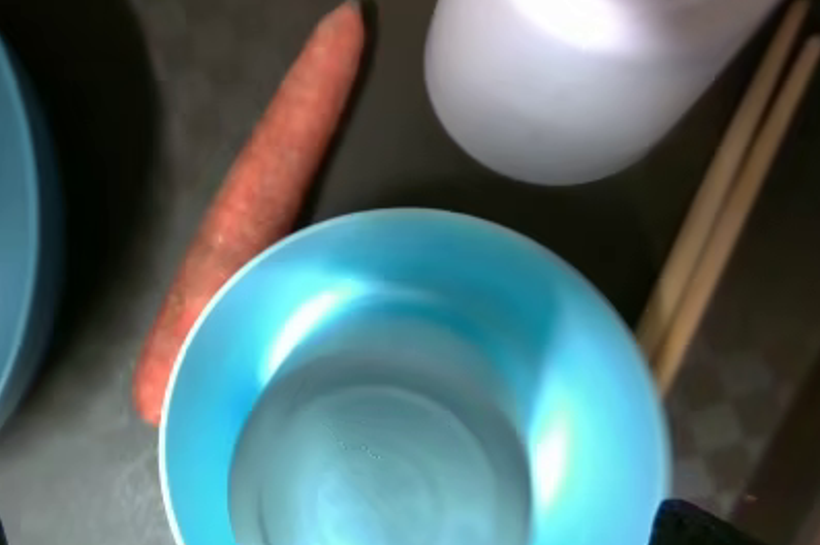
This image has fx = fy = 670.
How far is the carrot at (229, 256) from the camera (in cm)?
19.5
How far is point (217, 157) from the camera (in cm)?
21.2
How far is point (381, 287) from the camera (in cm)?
17.3
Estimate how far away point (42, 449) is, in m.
0.226
